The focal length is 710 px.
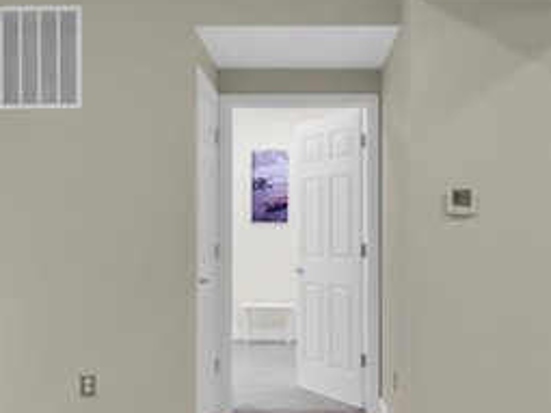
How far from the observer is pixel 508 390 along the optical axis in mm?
3309

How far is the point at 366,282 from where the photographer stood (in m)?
4.73

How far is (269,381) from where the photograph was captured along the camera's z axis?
575cm

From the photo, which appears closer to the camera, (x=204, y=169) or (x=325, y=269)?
(x=204, y=169)

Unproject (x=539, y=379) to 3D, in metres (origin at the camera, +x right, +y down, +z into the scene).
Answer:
(1.24, 0.81, 3.30)

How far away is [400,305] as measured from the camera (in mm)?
3551

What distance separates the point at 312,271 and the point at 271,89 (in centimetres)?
143

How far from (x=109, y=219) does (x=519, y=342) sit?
2208 millimetres

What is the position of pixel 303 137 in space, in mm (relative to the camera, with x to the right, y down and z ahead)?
(222, -532, 5543)

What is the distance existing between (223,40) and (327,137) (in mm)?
1389

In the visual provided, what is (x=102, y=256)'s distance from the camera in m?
3.89

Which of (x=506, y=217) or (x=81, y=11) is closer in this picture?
(x=506, y=217)

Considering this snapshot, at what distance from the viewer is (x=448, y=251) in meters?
3.34

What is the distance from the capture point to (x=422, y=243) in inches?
132

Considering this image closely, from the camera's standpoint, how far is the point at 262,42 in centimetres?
414

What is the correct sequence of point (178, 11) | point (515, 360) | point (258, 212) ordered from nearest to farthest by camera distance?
point (515, 360) → point (178, 11) → point (258, 212)

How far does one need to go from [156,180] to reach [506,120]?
184 cm

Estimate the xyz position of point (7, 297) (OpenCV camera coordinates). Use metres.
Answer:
(-1.45, 0.50, 3.89)

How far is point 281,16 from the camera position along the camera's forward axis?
3.85 metres

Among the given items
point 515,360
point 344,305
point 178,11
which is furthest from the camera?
point 344,305

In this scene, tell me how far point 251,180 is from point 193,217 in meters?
3.88

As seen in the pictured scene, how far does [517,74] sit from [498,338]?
124cm
